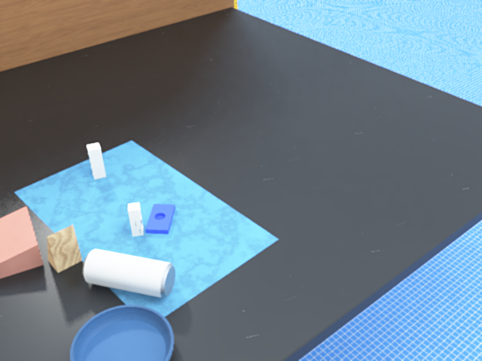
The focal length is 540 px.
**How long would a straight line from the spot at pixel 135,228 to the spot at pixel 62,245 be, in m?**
0.128 m

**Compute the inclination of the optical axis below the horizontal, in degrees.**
36°

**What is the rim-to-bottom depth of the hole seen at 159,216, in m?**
0.007 m

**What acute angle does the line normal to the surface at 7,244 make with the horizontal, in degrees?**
78°

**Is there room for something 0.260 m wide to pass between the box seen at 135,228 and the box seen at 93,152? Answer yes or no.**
no

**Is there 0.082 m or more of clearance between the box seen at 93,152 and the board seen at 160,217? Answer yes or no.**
yes

